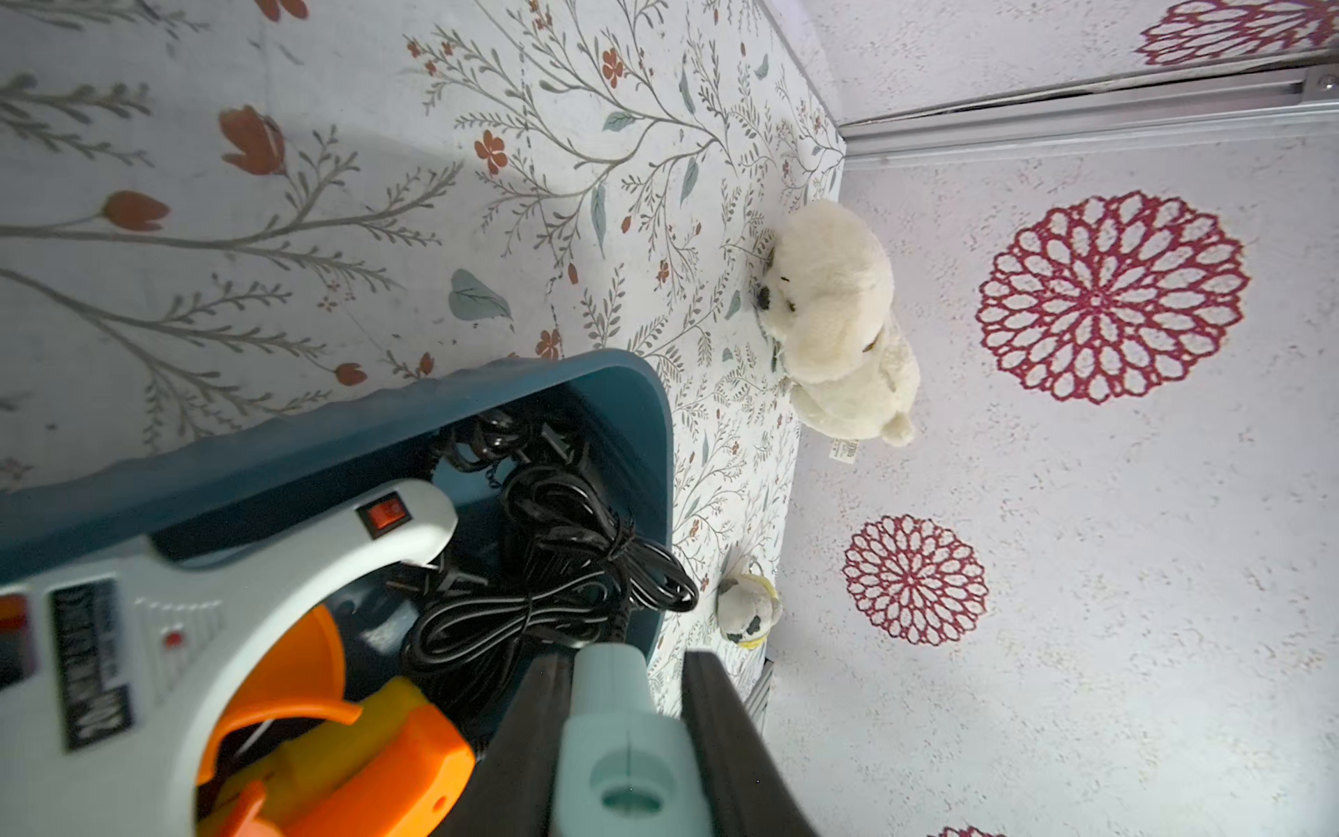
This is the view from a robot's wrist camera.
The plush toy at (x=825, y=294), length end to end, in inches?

8.5 in.

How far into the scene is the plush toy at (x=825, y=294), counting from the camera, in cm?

37.0 cm.

